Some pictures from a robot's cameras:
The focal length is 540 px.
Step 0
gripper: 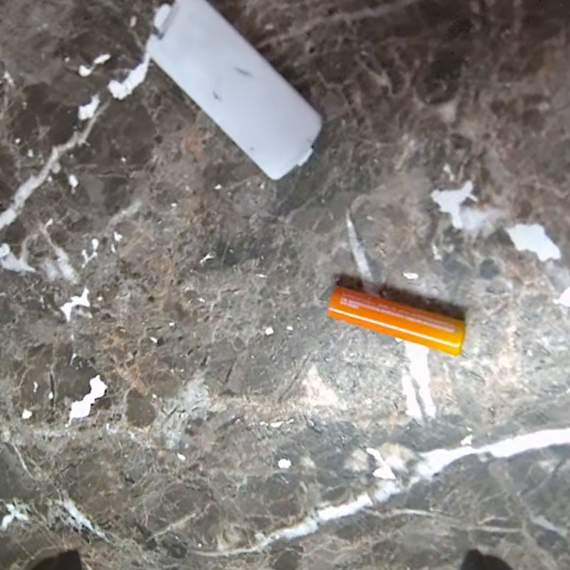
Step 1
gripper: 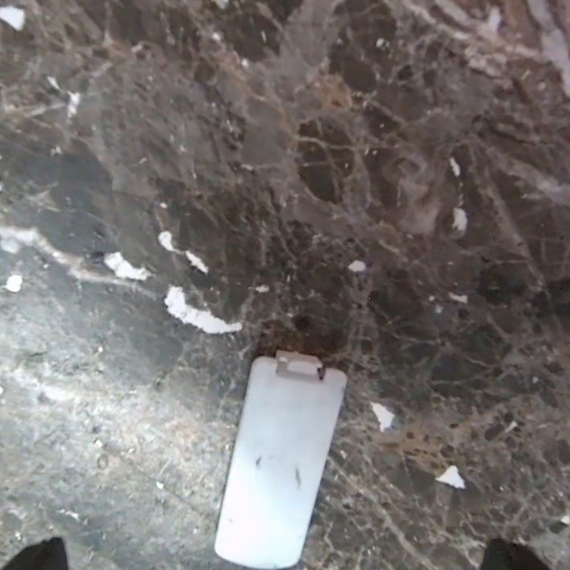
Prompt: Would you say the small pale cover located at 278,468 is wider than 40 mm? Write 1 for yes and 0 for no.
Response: 0

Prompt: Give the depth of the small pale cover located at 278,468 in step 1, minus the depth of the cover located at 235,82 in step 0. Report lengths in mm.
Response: -27 mm.

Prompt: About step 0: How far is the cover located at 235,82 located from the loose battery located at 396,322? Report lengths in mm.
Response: 87 mm.

